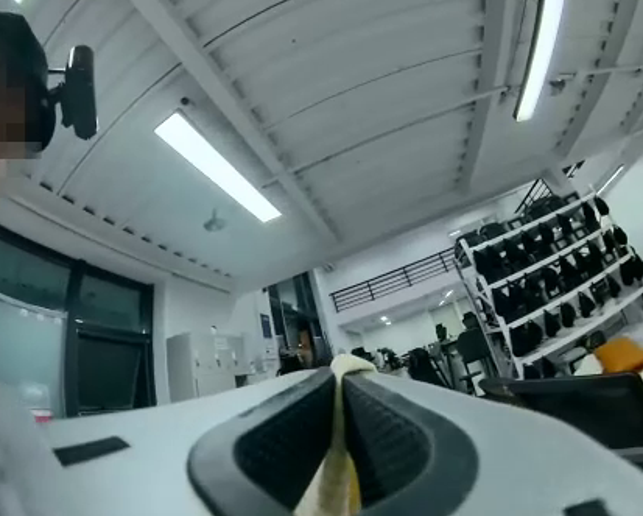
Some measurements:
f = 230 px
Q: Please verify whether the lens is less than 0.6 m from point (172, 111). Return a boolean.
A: false
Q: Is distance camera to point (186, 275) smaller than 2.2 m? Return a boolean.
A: false
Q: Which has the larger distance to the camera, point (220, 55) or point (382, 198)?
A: point (382, 198)
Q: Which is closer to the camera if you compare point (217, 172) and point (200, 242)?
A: point (217, 172)
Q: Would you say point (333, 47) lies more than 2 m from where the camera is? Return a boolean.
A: false
